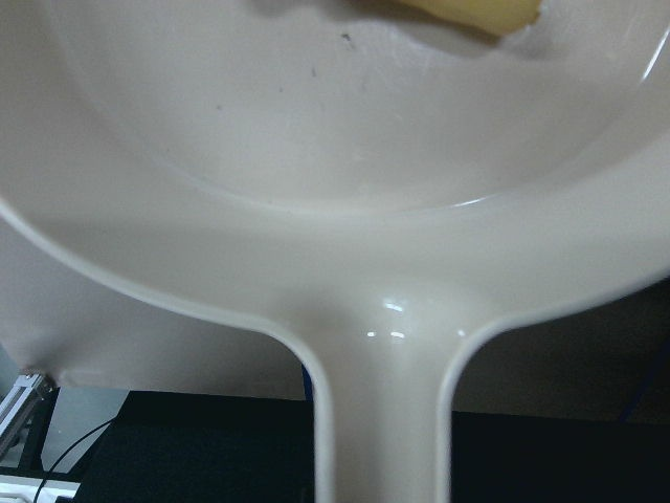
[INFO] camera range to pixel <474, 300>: 0.18 m.
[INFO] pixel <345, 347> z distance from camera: 0.17 m.
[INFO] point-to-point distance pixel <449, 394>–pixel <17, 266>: 0.55 m.
